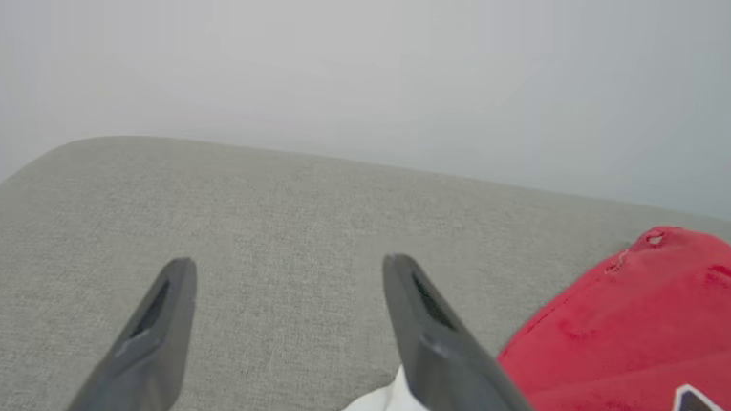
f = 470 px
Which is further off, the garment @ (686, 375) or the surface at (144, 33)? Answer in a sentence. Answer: The surface at (144, 33) is more distant.
